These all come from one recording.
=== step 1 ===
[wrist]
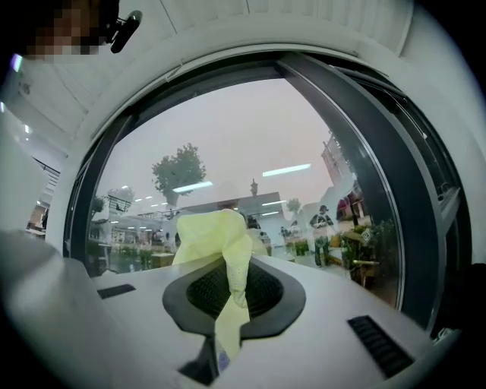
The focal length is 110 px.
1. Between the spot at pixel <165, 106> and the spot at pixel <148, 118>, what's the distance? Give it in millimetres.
About 262 mm, straight-line.
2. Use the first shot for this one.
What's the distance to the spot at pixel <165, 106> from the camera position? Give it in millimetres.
It's roughly 905 mm from the lens.
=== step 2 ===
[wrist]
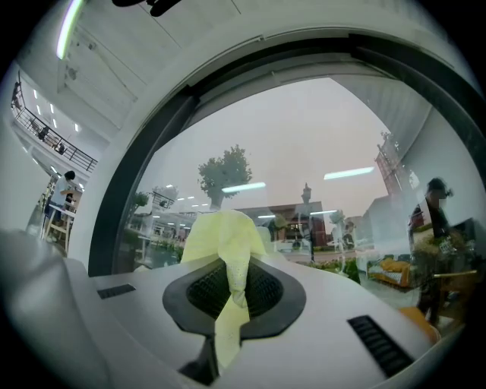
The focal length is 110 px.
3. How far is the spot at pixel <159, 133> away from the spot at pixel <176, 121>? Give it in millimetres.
Straight line: 217 mm.
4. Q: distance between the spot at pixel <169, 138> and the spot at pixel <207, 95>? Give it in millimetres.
It comes to 680 mm.
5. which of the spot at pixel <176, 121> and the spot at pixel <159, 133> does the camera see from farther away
The spot at pixel <176, 121> is more distant.
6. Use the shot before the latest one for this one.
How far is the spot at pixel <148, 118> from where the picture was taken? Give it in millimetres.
Somewhere near 936 mm.
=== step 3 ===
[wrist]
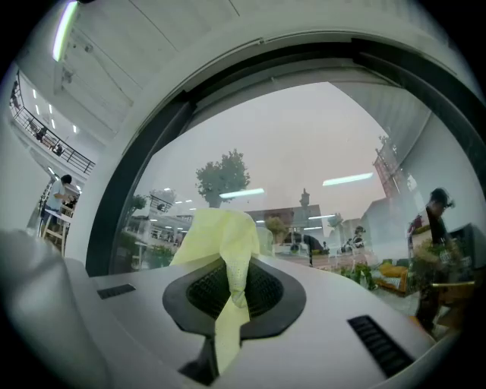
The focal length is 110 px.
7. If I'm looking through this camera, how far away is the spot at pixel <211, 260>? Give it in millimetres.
79 mm from the camera.
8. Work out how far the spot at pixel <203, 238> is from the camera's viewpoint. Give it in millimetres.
78 mm or so.
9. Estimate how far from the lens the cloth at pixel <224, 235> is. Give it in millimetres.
The depth is 80 mm.
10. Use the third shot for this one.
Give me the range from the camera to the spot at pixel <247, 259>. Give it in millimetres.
Close to 79 mm.
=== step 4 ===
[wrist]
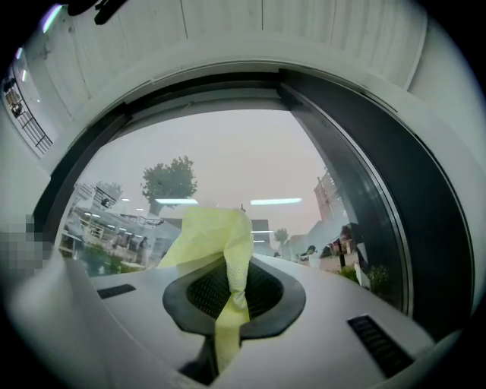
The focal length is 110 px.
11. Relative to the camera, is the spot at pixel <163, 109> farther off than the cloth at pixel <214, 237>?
yes
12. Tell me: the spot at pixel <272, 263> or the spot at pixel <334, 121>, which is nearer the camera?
The spot at pixel <272, 263> is in front.
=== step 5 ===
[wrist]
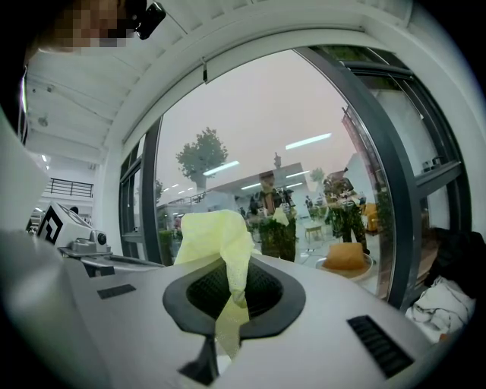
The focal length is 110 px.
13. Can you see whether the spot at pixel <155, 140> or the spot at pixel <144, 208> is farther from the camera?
The spot at pixel <155, 140> is further.
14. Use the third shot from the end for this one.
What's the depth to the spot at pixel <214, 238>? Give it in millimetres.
79 mm, roughly.
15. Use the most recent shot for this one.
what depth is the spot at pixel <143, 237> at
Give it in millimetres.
738 mm from the camera.
